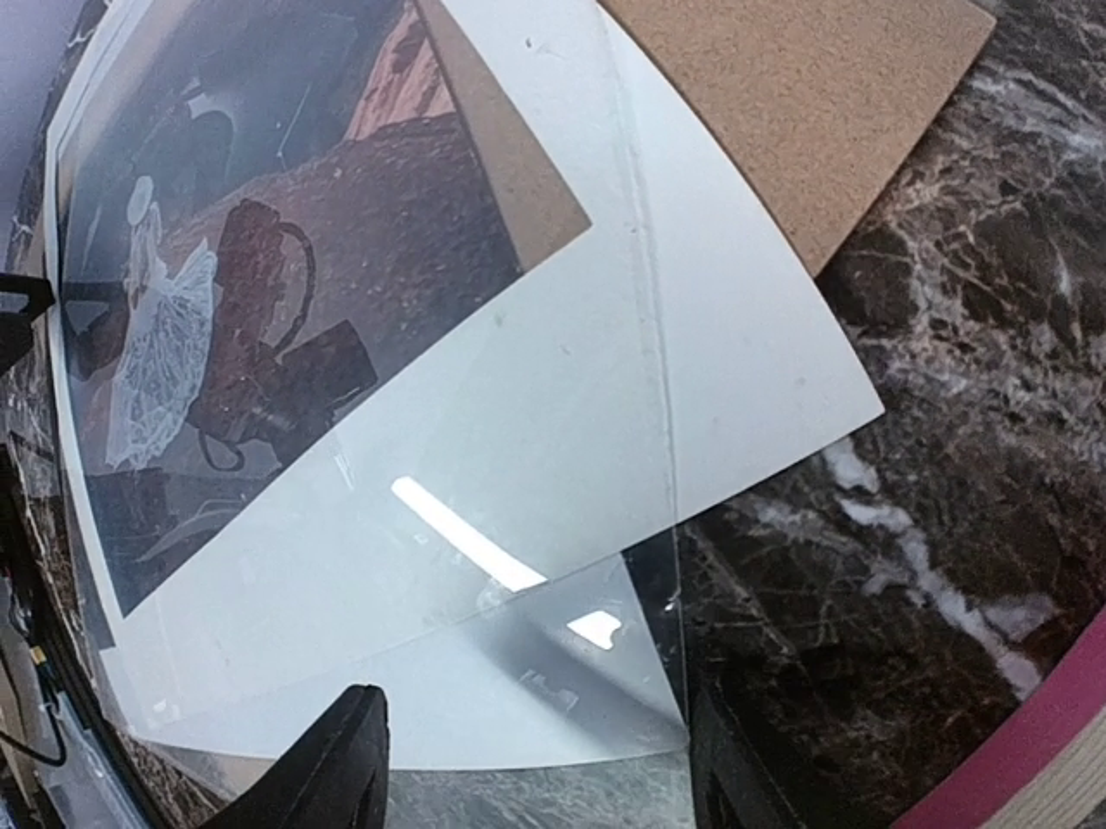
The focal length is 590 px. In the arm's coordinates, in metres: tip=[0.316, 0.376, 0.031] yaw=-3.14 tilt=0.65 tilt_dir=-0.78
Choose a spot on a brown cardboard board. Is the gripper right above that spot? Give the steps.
Brown cardboard board: at (816, 94)
Spot straight below the gripper: (574, 684)
Offset right in the image ≈ 0.046 m
Offset up in the image ≈ 0.105 m
Image right, in the arm's axes = (cos(yaw), sin(yaw)) = (cos(-3.14), sin(-3.14)) = (-1.000, -0.002)
Image up, in the arm's axes = (-sin(yaw), cos(yaw)) = (0.002, -1.000)
Move = offset right × image right + offset up × image up = 0.046 × (-1.000, -0.002) + 0.105 × (0.002, -1.000) = (-0.046, -0.105) m
Goal = tip + move = (0.316, 0.376) + (-0.046, -0.105) = (0.270, 0.271) m
Distance to move = √((-0.046)² + (-0.105)²) = 0.115 m
Lined up (within 0.02 m)? 0.115 ≥ 0.02, so no
